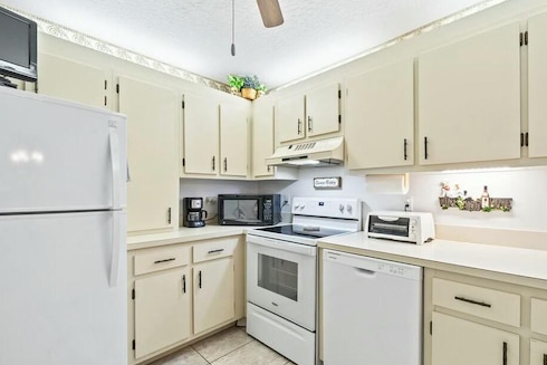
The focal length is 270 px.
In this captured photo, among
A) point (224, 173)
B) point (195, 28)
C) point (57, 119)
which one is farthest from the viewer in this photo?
point (224, 173)

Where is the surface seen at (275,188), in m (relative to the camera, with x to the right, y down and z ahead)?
(0.05, 0.08, 3.02)

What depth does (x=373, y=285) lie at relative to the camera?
1.39 m

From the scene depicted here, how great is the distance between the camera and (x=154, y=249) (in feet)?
6.31

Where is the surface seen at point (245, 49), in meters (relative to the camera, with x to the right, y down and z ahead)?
(-0.22, -1.13, 2.48)

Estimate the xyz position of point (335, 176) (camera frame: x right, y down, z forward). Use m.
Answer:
(0.58, -0.04, 2.37)

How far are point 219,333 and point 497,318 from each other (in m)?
2.08

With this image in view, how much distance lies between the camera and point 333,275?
1.60m

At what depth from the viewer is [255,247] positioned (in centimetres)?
220

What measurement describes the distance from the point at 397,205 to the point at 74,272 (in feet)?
6.56

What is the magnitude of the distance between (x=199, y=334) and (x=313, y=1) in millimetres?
2531

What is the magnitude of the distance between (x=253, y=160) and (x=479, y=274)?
7.09ft

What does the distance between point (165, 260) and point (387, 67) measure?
2.00 metres

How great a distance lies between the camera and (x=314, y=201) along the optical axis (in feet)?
8.06

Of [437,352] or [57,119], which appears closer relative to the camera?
[437,352]

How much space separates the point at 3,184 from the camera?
4.15 feet

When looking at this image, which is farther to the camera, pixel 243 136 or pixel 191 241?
pixel 243 136

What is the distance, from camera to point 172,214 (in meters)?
2.31

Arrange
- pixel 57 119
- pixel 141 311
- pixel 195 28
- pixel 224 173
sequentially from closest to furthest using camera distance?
pixel 57 119 → pixel 141 311 → pixel 195 28 → pixel 224 173

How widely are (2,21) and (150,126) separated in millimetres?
840

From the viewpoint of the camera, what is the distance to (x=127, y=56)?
8.59 feet

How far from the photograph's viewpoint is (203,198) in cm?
284

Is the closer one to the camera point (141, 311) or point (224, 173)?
point (141, 311)
